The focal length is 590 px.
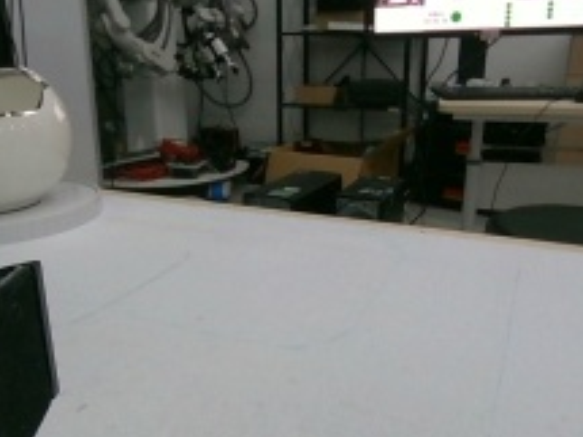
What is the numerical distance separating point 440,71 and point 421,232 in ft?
9.36

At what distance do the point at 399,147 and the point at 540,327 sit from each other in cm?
268.8

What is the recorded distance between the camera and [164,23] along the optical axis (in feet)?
9.83

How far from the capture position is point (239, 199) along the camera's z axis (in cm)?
314.9

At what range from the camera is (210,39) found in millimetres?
3180

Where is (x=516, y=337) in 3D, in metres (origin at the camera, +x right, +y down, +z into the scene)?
(0.105, 0.056, 0.277)

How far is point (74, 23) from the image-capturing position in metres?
2.26

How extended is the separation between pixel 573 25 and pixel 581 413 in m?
1.59

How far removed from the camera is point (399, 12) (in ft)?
5.51

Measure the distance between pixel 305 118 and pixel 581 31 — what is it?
1923 mm

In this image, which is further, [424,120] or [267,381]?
[424,120]

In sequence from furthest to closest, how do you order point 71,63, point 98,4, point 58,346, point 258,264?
1. point 98,4
2. point 71,63
3. point 258,264
4. point 58,346

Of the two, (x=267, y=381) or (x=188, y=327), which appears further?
(x=188, y=327)

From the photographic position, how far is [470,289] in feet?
1.08

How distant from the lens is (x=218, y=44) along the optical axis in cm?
319.9

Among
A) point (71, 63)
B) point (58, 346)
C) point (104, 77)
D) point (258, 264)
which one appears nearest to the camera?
point (58, 346)

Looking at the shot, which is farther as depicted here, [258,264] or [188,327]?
[258,264]

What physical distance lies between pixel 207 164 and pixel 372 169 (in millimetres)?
1032

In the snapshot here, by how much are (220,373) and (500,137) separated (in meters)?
2.44

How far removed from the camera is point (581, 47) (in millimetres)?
2203

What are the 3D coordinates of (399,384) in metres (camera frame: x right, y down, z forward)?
(0.044, 0.067, 0.237)

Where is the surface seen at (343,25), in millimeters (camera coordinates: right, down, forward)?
(248, -938, 2971)

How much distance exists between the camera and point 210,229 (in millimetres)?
443
